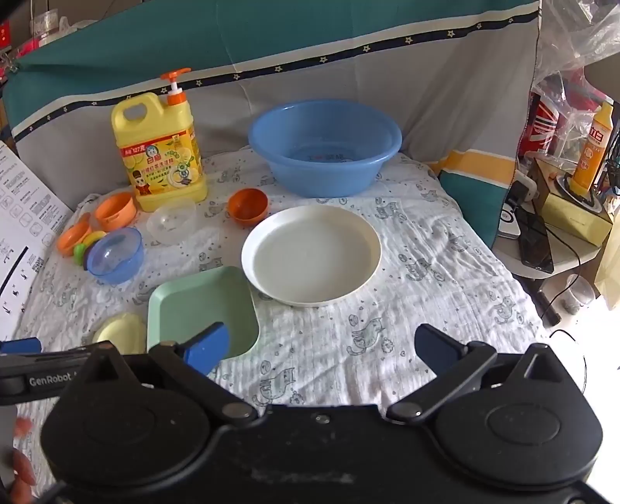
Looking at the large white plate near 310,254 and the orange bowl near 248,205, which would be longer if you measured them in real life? large white plate
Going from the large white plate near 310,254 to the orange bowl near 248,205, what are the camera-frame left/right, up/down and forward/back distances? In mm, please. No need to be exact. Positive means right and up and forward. (-106, 81, 57)
